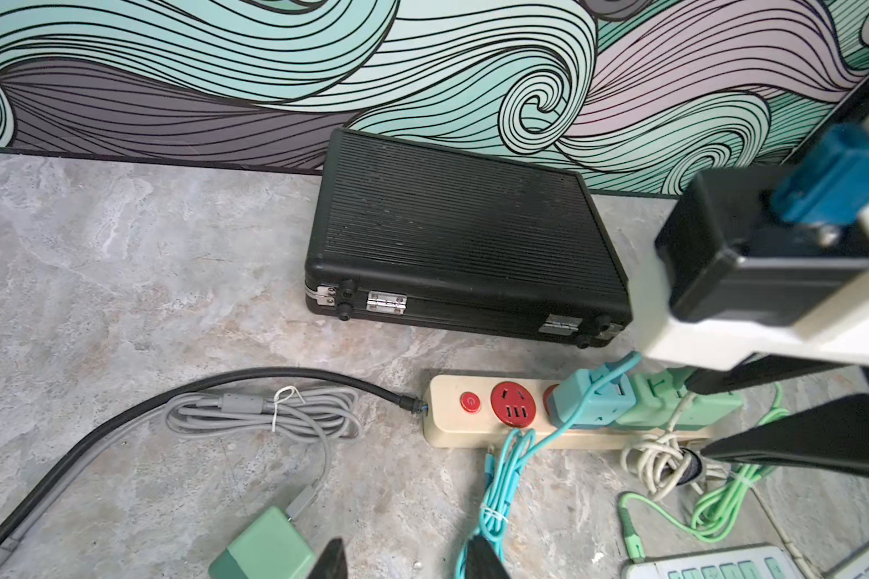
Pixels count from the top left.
As a shutter curtain closes across the frame starting from the right, which is hidden last, the teal charger cube at x=268, y=558 or the beige power strip?
=> the teal charger cube
If the camera turned toward the teal charger cube at x=268, y=558 and badly overshot, from which edge of the view would the teal charger cube at x=268, y=558 leave, left or right?
=> right
